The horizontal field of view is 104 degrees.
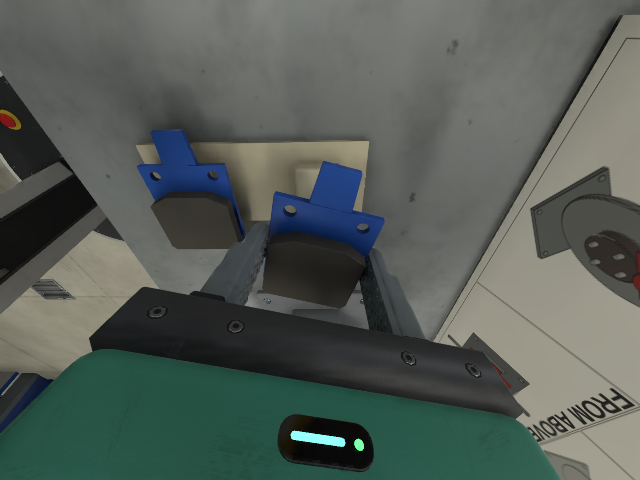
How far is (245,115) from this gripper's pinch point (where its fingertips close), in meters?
0.103

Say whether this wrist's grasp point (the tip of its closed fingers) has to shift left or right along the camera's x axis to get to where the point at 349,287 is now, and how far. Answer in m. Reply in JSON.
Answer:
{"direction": "right", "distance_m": 0.021}

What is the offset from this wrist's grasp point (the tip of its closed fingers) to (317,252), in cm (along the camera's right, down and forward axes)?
(0.1, 0.1, -2.4)

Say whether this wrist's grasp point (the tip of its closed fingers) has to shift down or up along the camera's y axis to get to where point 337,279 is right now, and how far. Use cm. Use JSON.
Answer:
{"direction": "down", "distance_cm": 1.8}

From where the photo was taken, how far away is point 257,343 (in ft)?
0.213

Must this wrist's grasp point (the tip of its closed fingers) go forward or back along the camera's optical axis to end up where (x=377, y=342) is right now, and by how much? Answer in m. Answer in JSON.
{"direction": "back", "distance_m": 0.089}

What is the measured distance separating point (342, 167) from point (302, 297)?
0.297ft

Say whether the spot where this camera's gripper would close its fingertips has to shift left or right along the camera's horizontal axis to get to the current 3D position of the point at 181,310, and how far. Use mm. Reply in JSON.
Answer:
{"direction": "left", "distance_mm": 36}

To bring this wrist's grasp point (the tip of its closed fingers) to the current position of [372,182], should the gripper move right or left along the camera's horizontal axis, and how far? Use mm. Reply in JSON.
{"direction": "right", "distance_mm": 45}

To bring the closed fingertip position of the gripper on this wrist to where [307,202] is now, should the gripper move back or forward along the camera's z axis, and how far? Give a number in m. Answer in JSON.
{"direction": "back", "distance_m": 0.032}

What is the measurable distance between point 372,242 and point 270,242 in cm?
5.9

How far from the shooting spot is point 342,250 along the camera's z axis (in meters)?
0.140

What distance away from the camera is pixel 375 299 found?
124 millimetres

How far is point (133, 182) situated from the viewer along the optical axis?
0.205 m

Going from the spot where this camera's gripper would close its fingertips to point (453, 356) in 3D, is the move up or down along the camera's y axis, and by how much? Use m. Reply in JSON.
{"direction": "down", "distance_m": 0.031}

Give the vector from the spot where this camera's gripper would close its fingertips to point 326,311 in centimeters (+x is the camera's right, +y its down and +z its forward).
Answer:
(1.1, 8.2, 14.0)

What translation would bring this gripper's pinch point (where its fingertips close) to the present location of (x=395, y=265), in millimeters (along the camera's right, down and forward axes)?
(83, 21, 101)

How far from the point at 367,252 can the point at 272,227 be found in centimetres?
5.9

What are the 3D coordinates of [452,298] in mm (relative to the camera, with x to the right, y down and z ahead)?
(162, 71, 303)

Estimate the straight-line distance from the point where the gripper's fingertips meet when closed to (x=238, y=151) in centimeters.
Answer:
9.3
